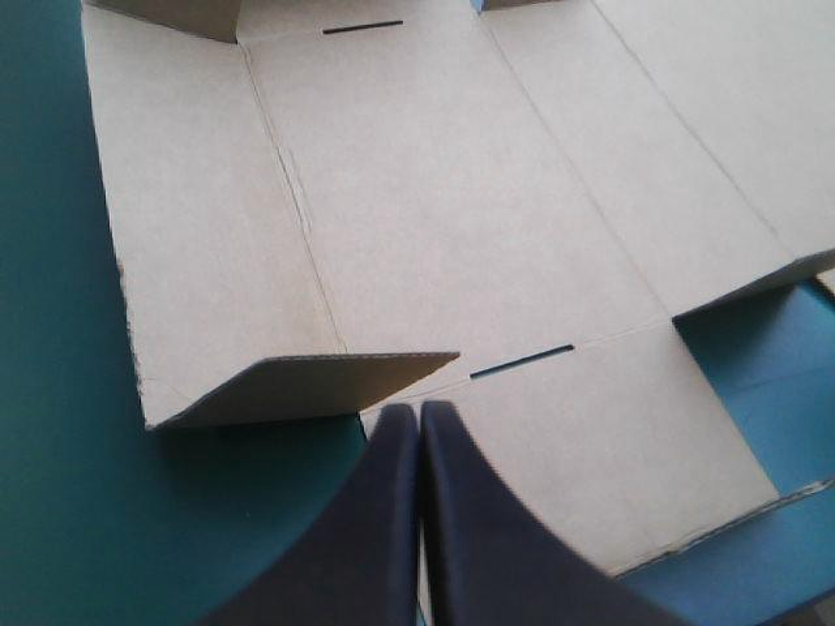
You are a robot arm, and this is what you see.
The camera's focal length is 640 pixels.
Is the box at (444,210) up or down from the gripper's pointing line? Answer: Move the gripper down.
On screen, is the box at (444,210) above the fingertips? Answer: Yes.
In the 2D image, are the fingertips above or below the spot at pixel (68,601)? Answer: The fingertips appear above the spot at pixel (68,601) in the 2D image.
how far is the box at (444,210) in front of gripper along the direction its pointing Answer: 0.272 m forward.
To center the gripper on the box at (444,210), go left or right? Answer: For the box at (444,210), it's right.
